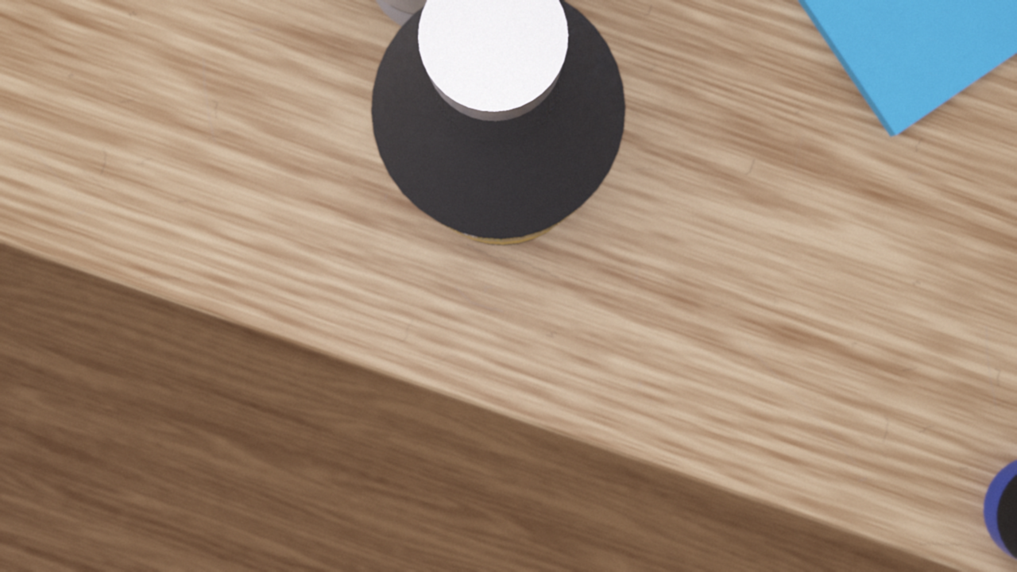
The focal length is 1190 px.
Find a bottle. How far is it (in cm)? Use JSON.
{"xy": [498, 114], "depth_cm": 24.6}
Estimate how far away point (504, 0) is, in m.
0.239
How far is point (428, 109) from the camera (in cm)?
31.0
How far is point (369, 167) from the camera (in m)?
0.540
